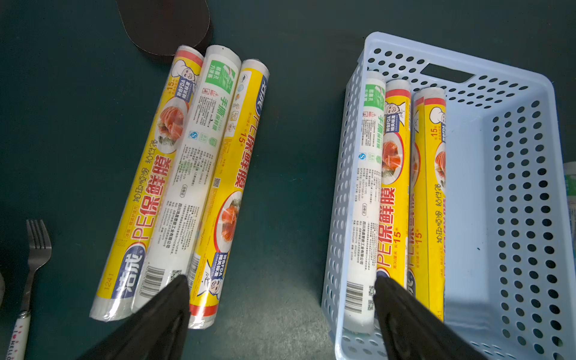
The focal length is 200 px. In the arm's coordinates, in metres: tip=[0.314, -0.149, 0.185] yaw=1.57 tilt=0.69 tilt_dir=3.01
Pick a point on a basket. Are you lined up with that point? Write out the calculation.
Basket: pixel (514, 187)
Where the gripper would land, going straight down: (271, 247)
Gap right in the picture ~ 0.329 m
Gap up in the picture ~ 0.070 m
Picture right, in the arm's axes = (cos(yaw), sin(yaw)) = (cos(1.57), sin(1.57)) = (0.001, 1.000)
Picture up, in the arm's axes = (-sin(yaw), cos(yaw)) = (-1.000, 0.001)
Move = gap right * picture right + gap up * picture up = 0.329 * (0.001, 1.000) + 0.070 * (-1.000, 0.001) = (-0.070, 0.329) m
Goal = tip + move = (0.314, -0.149) + (-0.070, 0.329) = (0.244, 0.180) m
Distance to move = sqrt((-0.070)**2 + 0.329**2) = 0.336 m
Lined up (within 0.02 m)? 0.336 >= 0.02, so no
